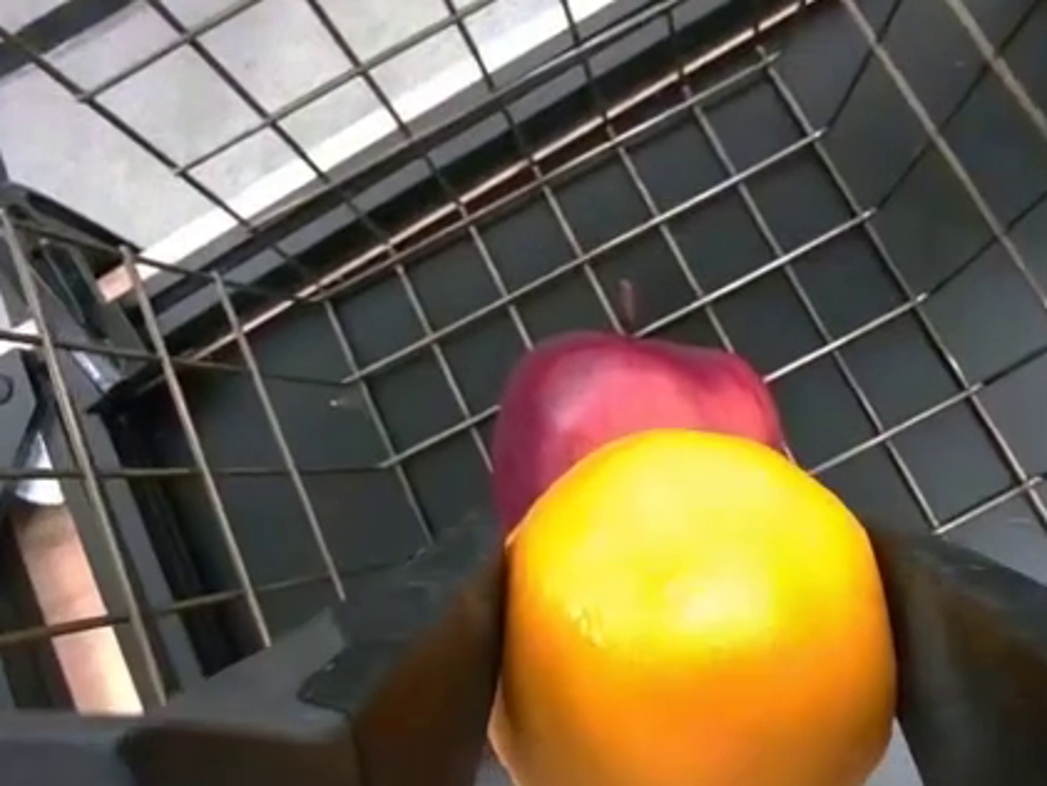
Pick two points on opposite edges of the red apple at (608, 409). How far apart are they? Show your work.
Real size ≈ 5.9 cm
Edge pixels: (493, 444), (750, 367)
Apparent size = sqrt((750 - 493)^2 + (444 - 367)^2) = 268 px
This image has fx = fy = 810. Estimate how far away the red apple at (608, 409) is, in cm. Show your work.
Depth = focal length * real size / apparent size = 810 * 5.9 / 268 = 17.8 cm
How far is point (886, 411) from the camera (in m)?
0.220
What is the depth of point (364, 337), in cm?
24.7
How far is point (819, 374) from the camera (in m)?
0.225
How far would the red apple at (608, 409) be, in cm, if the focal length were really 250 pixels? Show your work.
Depth = focal length * real size / apparent size = 250 * 5.9 / 268 = 5.5 cm
